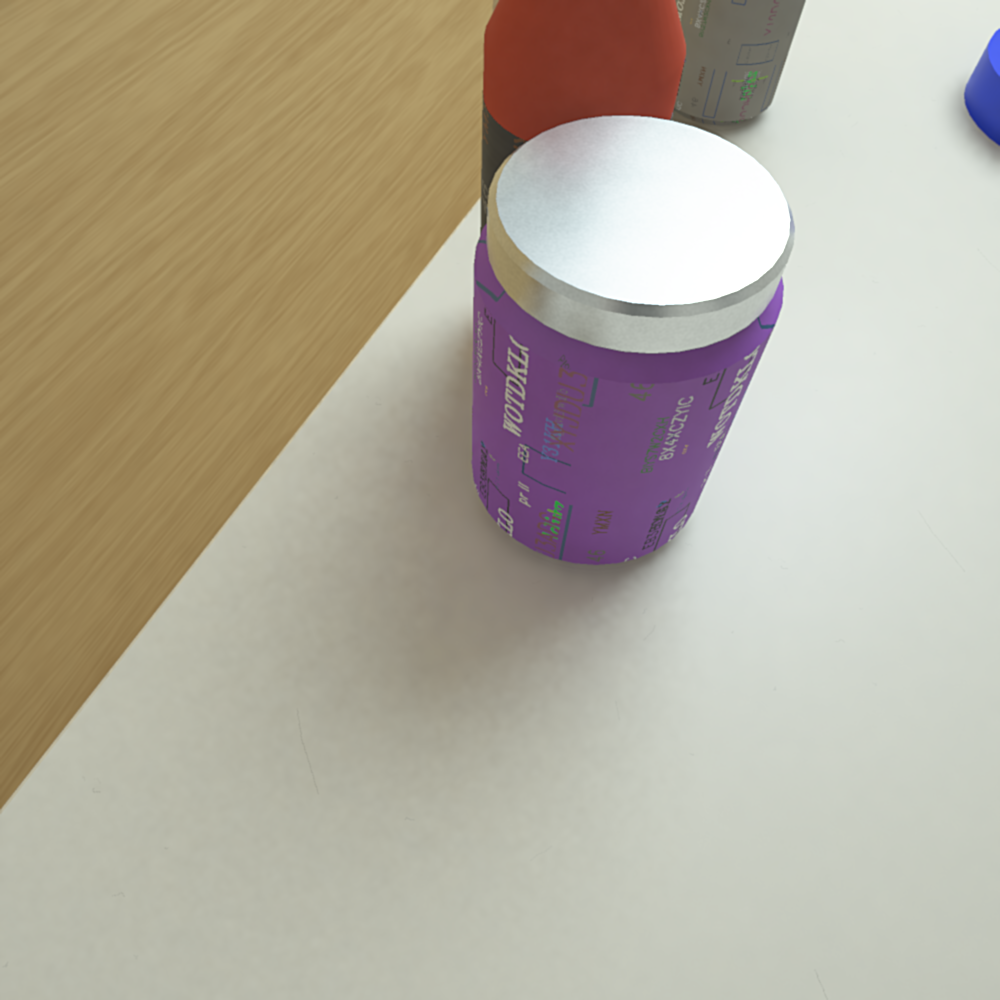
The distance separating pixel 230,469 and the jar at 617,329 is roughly 70.2 cm.
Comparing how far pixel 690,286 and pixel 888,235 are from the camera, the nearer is pixel 690,286.
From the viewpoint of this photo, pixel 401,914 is 21.2 cm away.
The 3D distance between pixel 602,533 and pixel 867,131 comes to 30.0 cm.
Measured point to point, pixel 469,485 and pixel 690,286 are 12.6 cm apart.
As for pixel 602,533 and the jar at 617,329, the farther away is pixel 602,533.
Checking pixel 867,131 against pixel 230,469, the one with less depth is pixel 867,131.
